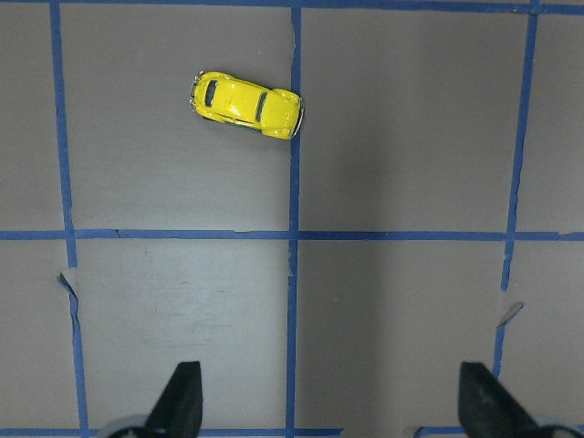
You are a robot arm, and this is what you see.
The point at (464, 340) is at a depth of 49 cm.
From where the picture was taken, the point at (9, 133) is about 44 cm away.
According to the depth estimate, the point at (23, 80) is 43 cm from the camera.
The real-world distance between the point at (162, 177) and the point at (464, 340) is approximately 39 cm.
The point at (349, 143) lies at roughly 45 cm from the camera.
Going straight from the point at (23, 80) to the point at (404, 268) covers 45 cm.
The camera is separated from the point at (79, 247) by 46 cm.
